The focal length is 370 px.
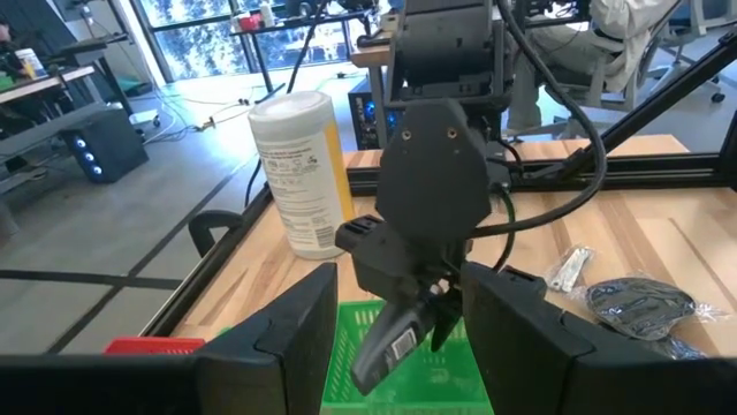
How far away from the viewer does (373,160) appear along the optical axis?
764 millimetres

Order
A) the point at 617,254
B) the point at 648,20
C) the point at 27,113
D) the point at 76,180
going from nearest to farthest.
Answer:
the point at 617,254 → the point at 648,20 → the point at 27,113 → the point at 76,180

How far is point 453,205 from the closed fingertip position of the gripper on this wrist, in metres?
0.102

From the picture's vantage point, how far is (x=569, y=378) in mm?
59

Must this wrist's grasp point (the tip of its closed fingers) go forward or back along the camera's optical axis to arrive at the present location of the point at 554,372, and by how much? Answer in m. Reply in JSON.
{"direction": "back", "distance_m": 0.047}

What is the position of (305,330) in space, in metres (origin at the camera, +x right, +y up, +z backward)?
(-0.012, -0.022, -0.069)

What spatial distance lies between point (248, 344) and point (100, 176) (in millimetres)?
3823

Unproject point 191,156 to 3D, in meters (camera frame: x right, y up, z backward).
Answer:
(-1.628, 0.499, -3.374)

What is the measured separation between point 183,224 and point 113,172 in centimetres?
128.2

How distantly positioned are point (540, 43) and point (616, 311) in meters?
1.900

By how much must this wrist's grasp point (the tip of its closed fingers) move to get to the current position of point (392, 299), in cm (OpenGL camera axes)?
(0.5, -4.2, -15.0)

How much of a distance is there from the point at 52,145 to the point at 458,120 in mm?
4456

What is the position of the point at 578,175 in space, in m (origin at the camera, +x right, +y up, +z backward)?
(0.324, 0.055, -0.577)

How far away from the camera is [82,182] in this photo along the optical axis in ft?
10.712

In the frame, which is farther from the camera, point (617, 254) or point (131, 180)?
point (131, 180)

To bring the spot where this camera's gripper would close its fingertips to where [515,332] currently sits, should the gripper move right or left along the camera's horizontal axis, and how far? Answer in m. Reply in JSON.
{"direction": "right", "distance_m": 0.019}

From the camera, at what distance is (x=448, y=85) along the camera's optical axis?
24.5cm

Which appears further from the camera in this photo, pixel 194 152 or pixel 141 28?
pixel 141 28

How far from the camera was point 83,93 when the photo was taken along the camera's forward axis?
3.296 meters

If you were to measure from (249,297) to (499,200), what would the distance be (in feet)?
1.311

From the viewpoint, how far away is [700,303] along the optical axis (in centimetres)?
38.1

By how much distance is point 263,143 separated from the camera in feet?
1.478

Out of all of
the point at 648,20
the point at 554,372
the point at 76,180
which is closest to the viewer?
the point at 554,372

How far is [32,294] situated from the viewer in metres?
2.036

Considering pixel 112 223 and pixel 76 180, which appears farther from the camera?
pixel 76 180

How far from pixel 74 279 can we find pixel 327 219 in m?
2.296

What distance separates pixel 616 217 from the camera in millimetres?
512
